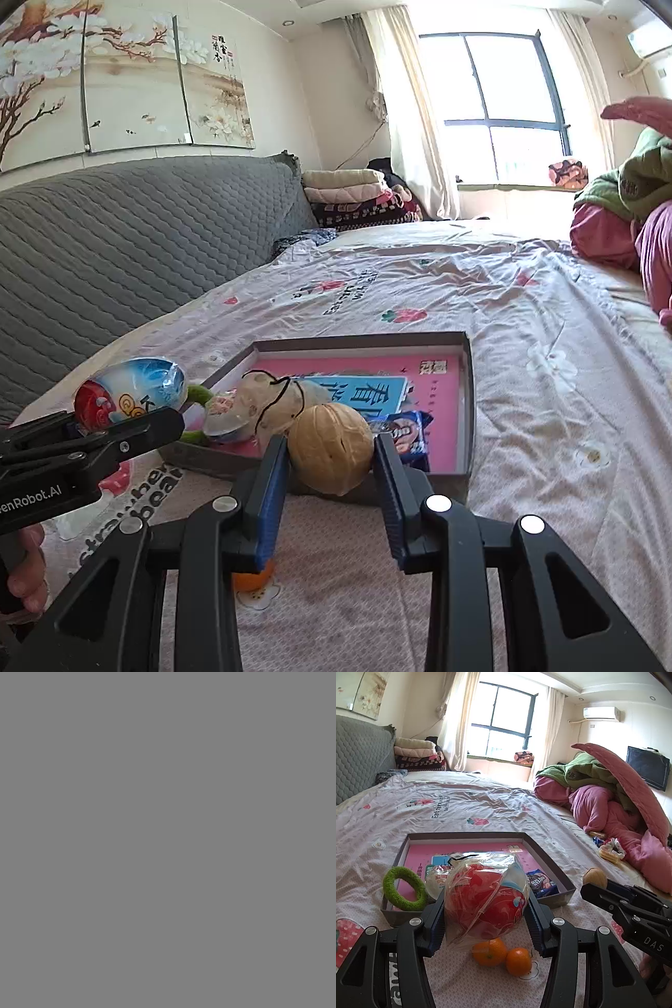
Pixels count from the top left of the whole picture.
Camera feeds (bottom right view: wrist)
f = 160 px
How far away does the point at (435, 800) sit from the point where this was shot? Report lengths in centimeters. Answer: 61.2
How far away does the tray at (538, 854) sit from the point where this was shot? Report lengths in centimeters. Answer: 36.6
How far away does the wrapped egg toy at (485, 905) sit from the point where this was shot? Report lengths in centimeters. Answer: 6.8
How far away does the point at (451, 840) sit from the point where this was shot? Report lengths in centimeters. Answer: 36.4
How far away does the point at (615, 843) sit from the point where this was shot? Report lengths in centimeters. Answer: 51.5
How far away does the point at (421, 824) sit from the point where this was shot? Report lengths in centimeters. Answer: 43.1
